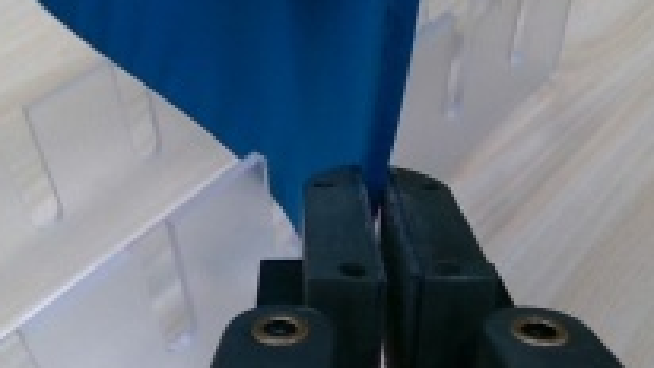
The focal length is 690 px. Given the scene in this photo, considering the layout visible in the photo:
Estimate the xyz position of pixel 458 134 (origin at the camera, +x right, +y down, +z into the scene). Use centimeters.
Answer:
(4.7, -1.7, 24.6)

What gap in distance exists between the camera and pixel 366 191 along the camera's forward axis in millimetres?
112

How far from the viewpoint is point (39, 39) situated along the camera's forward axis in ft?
1.10

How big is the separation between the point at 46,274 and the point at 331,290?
16.1cm

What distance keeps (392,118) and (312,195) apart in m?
0.02

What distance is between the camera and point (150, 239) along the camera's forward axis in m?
0.15

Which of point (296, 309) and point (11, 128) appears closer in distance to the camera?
point (296, 309)

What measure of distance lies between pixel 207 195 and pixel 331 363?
0.314ft

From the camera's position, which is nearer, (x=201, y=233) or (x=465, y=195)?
(x=201, y=233)

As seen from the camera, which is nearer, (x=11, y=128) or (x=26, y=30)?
(x=11, y=128)

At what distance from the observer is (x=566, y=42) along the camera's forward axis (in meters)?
0.30

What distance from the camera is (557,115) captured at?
272 mm

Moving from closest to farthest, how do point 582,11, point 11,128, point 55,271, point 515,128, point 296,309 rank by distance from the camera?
point 296,309 → point 11,128 → point 55,271 → point 515,128 → point 582,11

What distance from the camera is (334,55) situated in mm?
130

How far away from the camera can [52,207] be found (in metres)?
0.21

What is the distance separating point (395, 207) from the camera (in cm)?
10.2

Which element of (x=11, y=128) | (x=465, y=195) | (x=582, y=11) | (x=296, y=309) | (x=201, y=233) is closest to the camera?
(x=296, y=309)

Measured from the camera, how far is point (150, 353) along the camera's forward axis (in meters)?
0.17

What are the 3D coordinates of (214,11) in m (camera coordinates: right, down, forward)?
(-0.026, -0.040, 0.165)

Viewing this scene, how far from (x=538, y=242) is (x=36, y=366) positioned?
158 millimetres

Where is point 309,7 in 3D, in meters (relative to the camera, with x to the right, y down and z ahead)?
(-0.003, -0.034, 0.134)

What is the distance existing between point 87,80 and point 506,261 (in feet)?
0.46

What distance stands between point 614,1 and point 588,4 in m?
0.01
